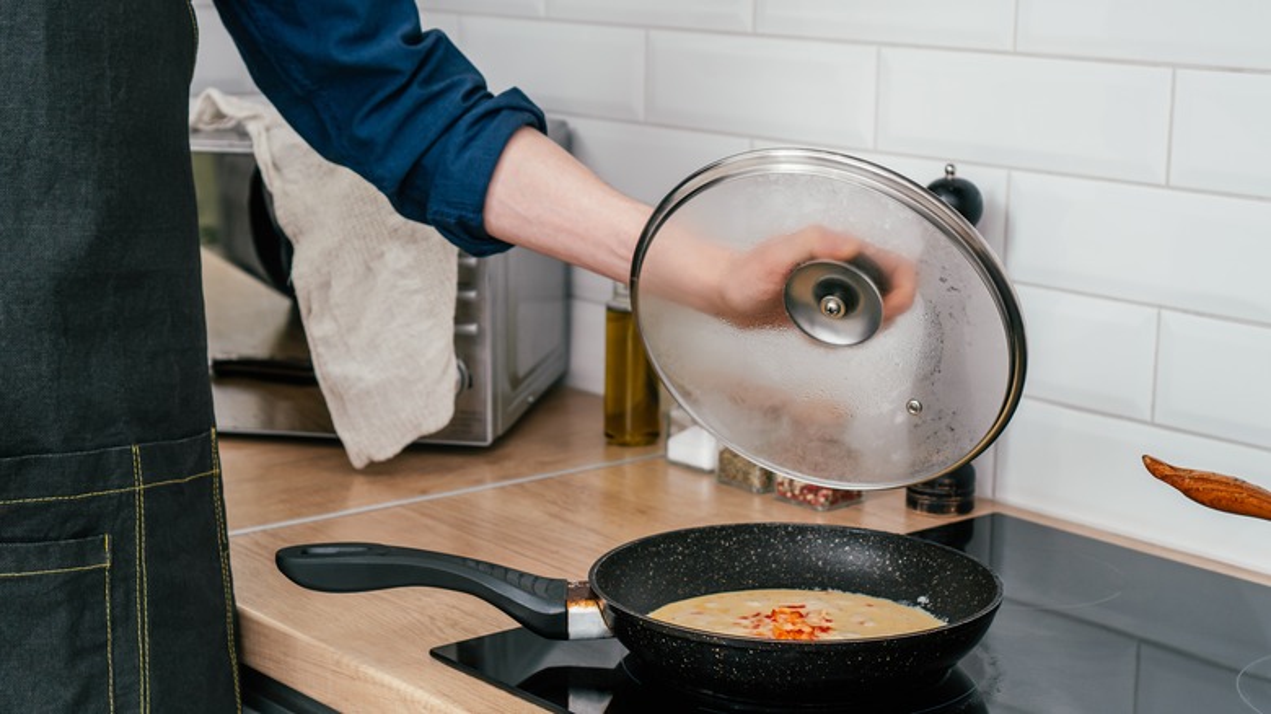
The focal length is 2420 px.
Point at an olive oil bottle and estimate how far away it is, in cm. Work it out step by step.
Pixel: (628, 377)
Opposite edges: (616, 282), (636, 445)
Size in the image = √((636 − 616)² + (445 − 282)²) = 164 px
Actual size ≈ 14.0 cm
Distance = focal length × actual size ÷ size in the image = 2420 × 14.0 ÷ 164 = 206.6 cm
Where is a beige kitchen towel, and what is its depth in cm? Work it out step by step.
Pixel: (357, 286)
Opposite edges: (263, 103), (429, 432)
Size in the image = √((429 − 263)² + (432 − 103)²) = 369 px
Actual size ≈ 30.3 cm
Distance = focal length × actual size ÷ size in the image = 2420 × 30.3 ÷ 369 = 198.7 cm
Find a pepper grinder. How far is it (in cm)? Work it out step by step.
Pixel: (963, 476)
Opposite edges: (944, 512), (957, 170)
Size in the image = √((957 − 944)² + (512 − 170)²) = 342 px
Actual size ≈ 26.3 cm
Distance = focal length × actual size ÷ size in the image = 2420 × 26.3 ÷ 342 = 186.1 cm
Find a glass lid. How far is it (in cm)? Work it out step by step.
Pixel: (830, 318)
Opposite edges: (647, 227), (1012, 409)
Size in the image = √((1012 − 647)² + (409 − 227)²) = 408 px
Actual size ≈ 24.8 cm
Distance = focal length × actual size ÷ size in the image = 2420 × 24.8 ÷ 408 = 147.1 cm
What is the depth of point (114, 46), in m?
1.573
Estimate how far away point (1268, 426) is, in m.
1.732
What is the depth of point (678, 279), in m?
1.505
